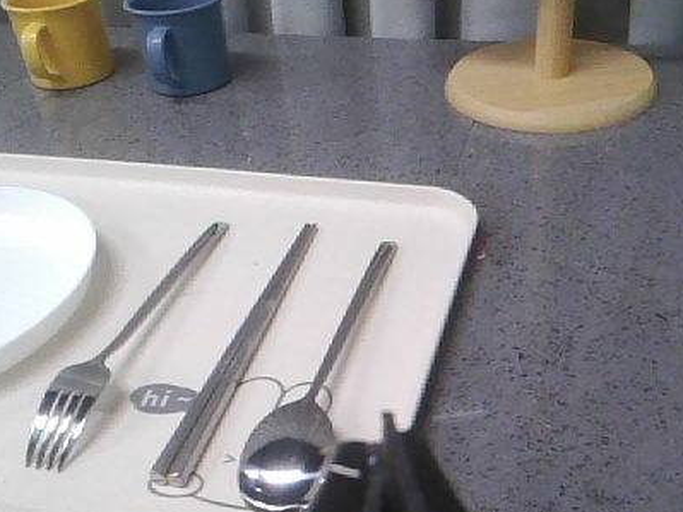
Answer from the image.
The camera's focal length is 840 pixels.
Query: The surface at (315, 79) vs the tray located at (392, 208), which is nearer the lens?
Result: tray located at (392, 208)
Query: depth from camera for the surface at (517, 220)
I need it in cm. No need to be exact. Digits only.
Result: 47
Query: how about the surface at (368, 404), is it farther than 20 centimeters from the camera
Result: Yes
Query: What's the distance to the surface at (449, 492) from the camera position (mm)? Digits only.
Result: 96
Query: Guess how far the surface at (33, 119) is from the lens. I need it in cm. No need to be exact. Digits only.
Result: 63
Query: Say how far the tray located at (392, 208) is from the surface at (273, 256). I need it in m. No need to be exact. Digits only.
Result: 0.08
